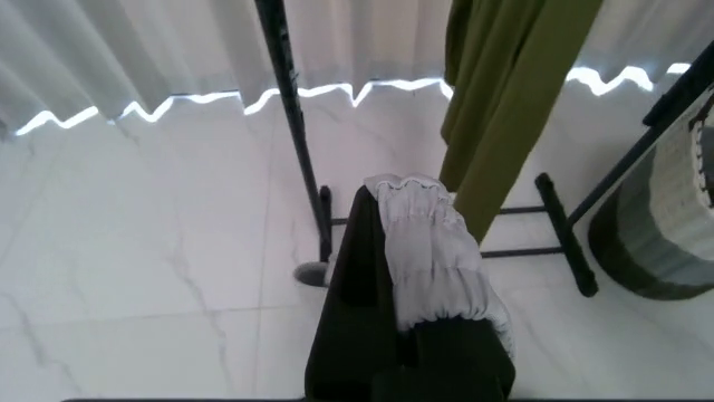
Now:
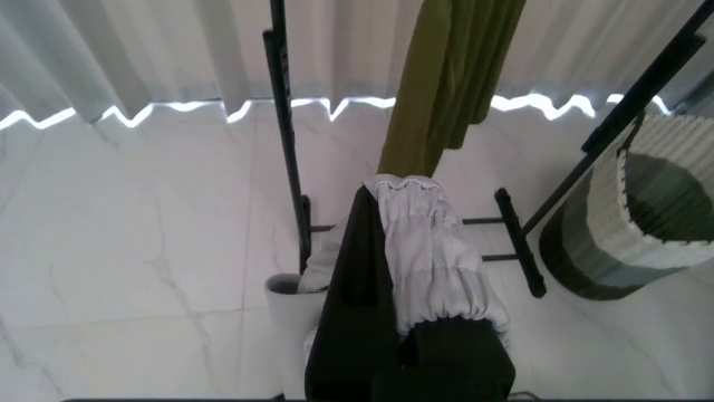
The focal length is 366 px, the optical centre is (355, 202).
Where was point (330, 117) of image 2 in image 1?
[353, 103]
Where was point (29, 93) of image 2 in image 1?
[51, 92]
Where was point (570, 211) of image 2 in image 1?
[626, 197]
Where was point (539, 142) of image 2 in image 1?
[586, 121]
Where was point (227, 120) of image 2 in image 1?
[244, 112]
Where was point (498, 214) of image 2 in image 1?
[539, 203]
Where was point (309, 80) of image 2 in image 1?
[329, 65]
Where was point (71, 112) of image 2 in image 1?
[94, 110]
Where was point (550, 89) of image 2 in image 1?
[598, 61]
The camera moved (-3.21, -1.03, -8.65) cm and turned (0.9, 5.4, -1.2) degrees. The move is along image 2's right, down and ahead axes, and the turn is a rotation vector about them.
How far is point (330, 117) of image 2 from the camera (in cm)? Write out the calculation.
Match in image 1: (353, 103)
Lens distortion: small
Corrected for the turn = (353, 103) rotated by (-0.9, -5.4, 1.2) degrees = (320, 108)
Parallax in x = 320 - 330 = -10 px
Pixels from centre = 320 - 355 = -35 px
Depth = (focal length · move right - pixels from centre · move ahead) / parallax = (366 · (-3.21) - (-35) · (-8.65)) / (-10) = (-1174.86 - 302.75) / (-10) = -1477.61 / (-10) = 147.8 cm
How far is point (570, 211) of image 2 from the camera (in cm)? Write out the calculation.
Match in image 1: (626, 197)
Lens distortion: small
Corrected for the turn = (626, 197) rotated by (-0.9, -5.4, 1.2) degrees = (576, 208)
Parallax in x = 576 - 570 = 6 px, too small to triangulate
Depth by eye ≈ 103.0 cm
